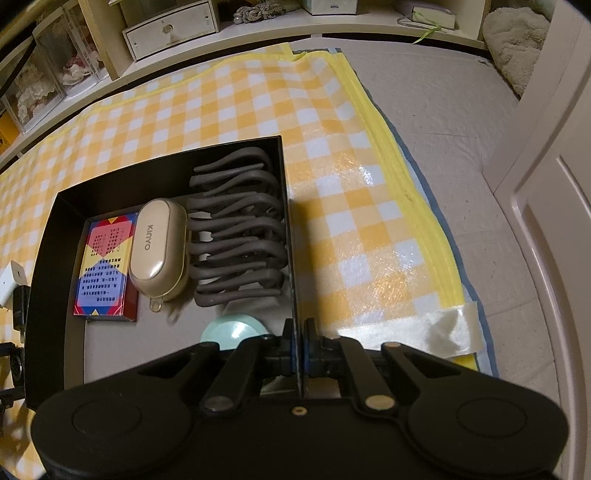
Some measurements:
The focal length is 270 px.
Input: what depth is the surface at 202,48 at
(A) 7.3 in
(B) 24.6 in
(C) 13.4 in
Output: C
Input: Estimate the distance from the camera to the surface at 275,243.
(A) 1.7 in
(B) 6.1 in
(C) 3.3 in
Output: B
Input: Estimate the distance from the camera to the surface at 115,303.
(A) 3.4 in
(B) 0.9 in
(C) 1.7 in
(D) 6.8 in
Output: D
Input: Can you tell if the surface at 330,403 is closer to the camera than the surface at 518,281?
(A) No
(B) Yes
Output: B
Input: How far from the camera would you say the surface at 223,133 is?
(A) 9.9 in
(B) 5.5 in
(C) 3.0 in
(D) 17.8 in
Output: A
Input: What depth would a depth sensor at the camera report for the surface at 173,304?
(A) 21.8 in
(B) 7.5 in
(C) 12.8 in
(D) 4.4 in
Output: B
